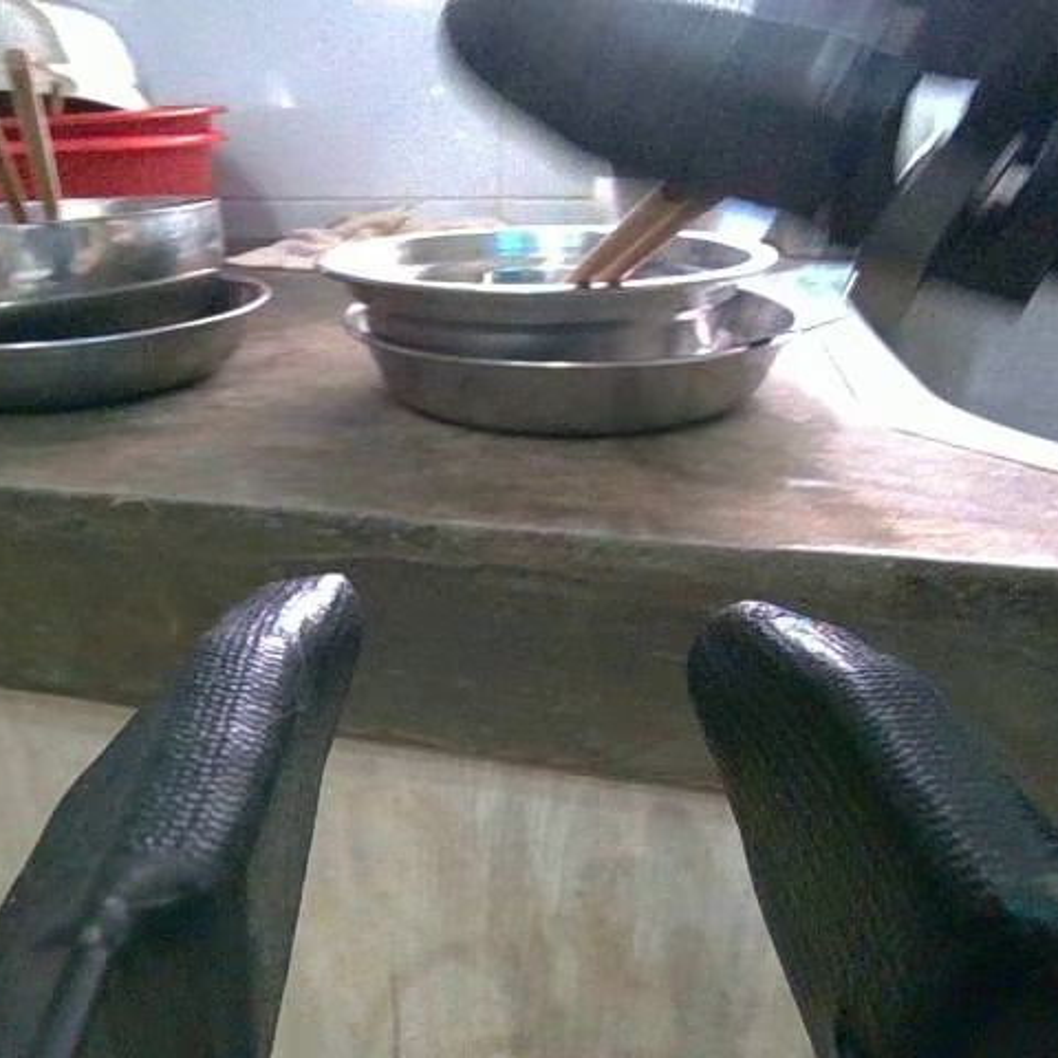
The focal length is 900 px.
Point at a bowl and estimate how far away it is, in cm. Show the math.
Position in the image: (142, 340)
Endpoints: (59, 303), (73, 406)
Size in the image = √((73 - 59)² + (406 - 303)²) = 104 px
Actual size ≈ 3.8 cm
Depth = focal length · actual size / size in the image = 900 · 3.8 / 104 = 32.9 cm
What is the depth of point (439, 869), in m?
0.325
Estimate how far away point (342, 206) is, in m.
0.776
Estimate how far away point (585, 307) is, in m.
0.270
